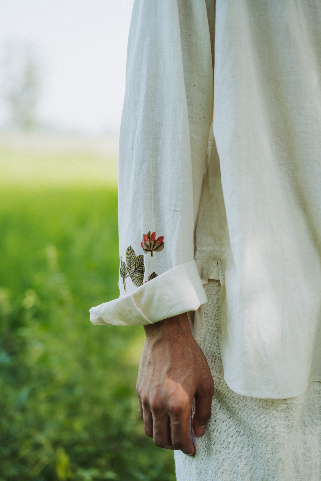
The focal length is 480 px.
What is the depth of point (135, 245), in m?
0.646
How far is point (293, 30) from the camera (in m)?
0.638
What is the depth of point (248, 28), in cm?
64.1
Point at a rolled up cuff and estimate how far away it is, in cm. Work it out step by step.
Position in the image: (155, 298)
Edge pixels: (92, 322), (201, 283)
Span in pixels = √((201 - 92)² + (322 - 283)²) = 116 px
Actual span ≈ 15.0 cm
Depth = focal length × actual span / span in pixels = 480 × 15.0 / 116 = 62.1 cm
